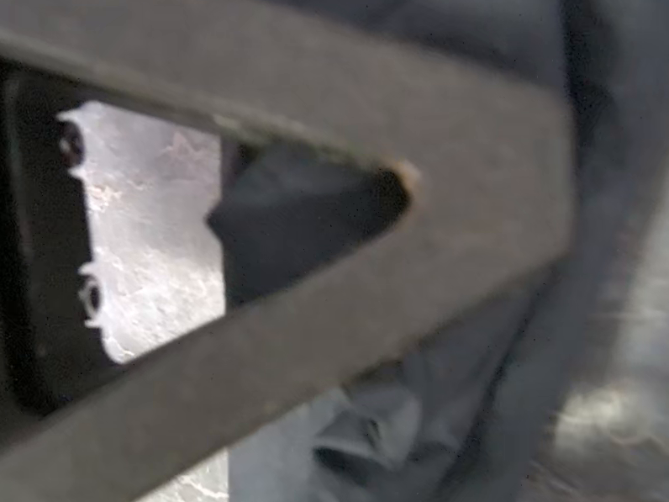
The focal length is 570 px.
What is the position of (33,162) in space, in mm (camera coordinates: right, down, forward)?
(-38, -10, 69)

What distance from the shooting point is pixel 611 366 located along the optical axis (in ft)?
0.257

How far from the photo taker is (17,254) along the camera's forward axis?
2.62 inches

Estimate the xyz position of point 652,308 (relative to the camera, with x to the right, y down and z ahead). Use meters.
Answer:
(0.040, 0.007, 0.074)

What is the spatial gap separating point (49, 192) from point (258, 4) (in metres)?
0.039

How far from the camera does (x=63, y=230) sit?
73 mm

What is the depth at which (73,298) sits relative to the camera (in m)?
0.073

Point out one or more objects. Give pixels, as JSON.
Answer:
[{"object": "napkin", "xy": [398, 472]}]

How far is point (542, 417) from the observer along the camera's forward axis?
3.24 inches

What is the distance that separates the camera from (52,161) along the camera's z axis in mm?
73

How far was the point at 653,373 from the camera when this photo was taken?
0.075 m

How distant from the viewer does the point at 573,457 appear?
84mm
